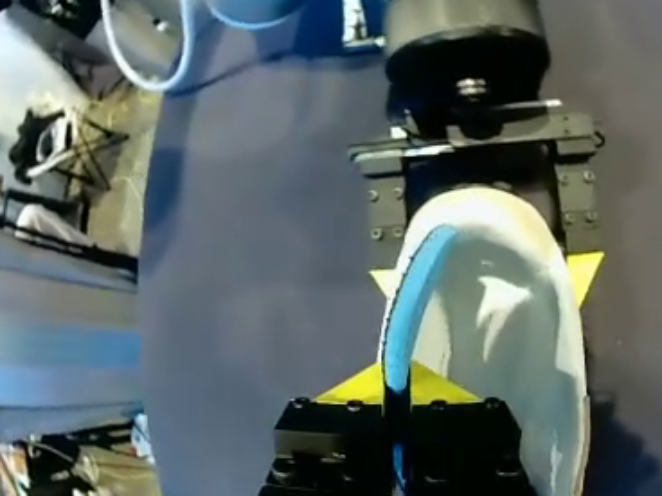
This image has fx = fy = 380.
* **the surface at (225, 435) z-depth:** 29.5 cm
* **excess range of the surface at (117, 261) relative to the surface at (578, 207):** 91.2 cm
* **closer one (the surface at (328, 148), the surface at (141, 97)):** the surface at (328, 148)
